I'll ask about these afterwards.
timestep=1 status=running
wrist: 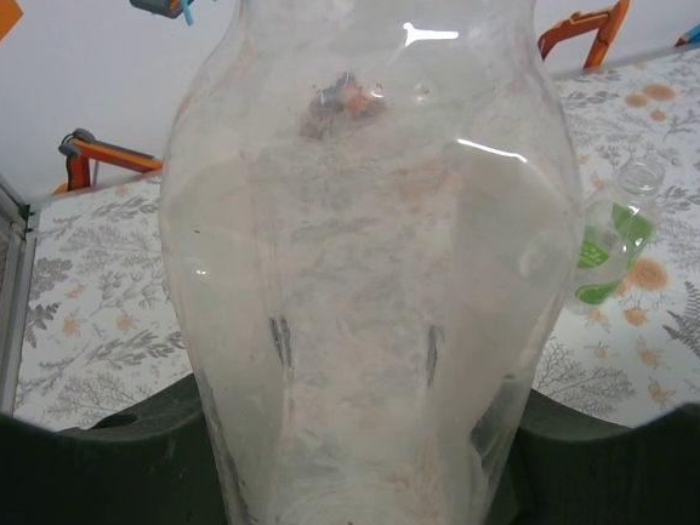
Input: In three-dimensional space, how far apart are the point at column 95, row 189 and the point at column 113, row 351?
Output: around 27 cm
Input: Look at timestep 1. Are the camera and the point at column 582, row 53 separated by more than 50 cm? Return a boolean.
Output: true
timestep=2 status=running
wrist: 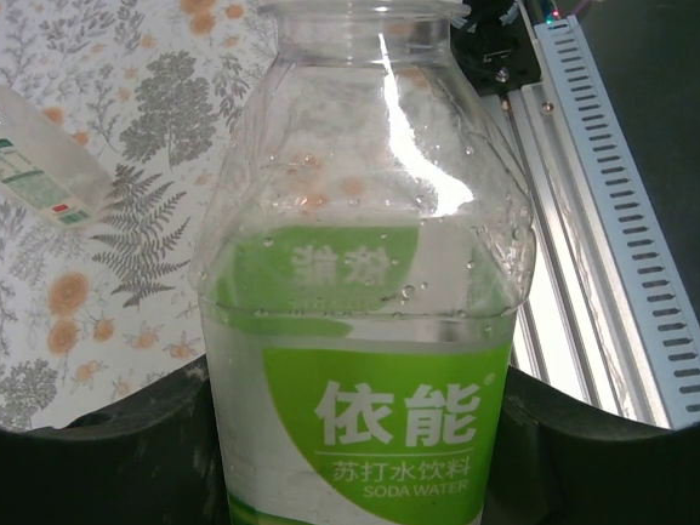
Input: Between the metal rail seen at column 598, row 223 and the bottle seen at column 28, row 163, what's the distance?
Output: around 45 cm
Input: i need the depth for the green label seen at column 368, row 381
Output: around 7 cm
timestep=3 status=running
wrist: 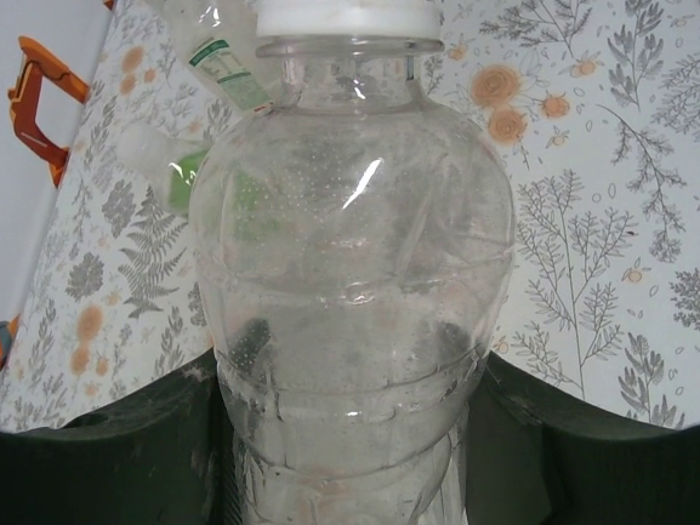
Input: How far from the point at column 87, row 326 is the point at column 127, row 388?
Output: around 10 cm
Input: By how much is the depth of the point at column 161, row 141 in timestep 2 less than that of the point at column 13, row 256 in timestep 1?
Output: 11 cm
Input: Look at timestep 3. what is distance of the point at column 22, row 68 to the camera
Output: around 63 cm
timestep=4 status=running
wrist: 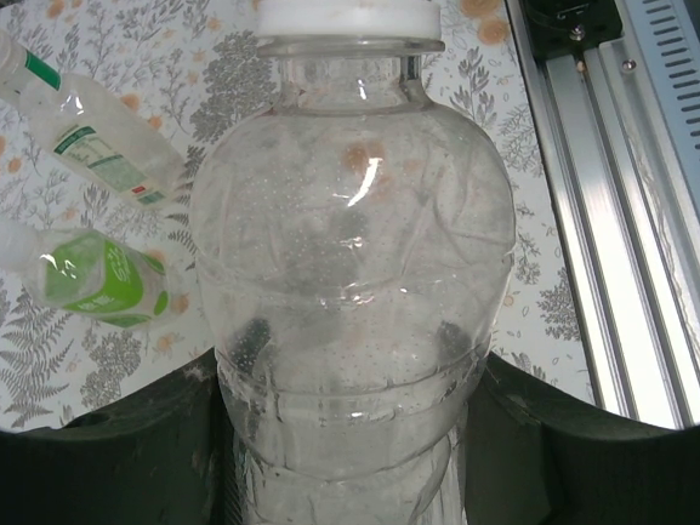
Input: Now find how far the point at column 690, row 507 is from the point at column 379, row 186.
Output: around 5 cm
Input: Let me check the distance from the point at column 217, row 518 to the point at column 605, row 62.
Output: around 44 cm
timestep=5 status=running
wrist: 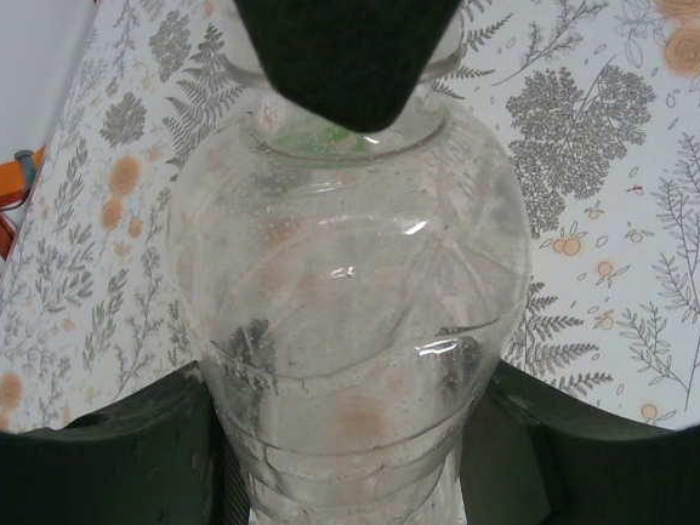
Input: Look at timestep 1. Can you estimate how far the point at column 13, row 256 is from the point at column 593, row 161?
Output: around 73 cm
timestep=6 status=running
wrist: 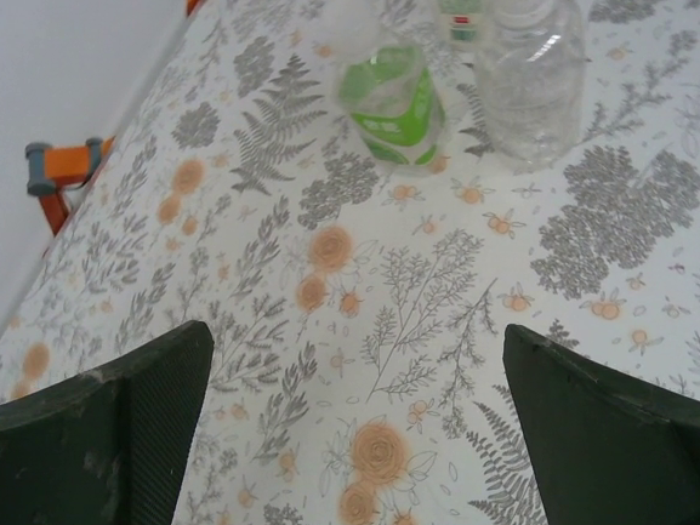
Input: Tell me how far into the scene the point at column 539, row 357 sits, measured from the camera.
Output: around 12 cm
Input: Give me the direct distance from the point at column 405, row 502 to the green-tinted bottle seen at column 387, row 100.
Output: around 28 cm
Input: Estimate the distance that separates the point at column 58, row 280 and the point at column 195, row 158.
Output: around 22 cm
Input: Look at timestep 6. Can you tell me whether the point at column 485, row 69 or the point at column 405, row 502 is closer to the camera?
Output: the point at column 485, row 69
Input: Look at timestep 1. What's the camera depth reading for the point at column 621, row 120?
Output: around 63 cm
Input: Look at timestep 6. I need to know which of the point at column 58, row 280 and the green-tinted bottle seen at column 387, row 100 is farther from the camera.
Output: the point at column 58, row 280
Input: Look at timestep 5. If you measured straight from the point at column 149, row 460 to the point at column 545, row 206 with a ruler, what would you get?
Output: around 31 cm
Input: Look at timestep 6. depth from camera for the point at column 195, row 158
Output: around 51 cm
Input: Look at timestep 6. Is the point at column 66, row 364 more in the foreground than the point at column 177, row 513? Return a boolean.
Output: false
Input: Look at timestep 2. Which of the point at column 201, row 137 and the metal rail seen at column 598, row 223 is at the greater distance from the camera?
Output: the point at column 201, row 137
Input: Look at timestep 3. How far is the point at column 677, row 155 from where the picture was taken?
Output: around 33 cm
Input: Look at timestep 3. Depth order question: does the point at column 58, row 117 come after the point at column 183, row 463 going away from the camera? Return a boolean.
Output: true
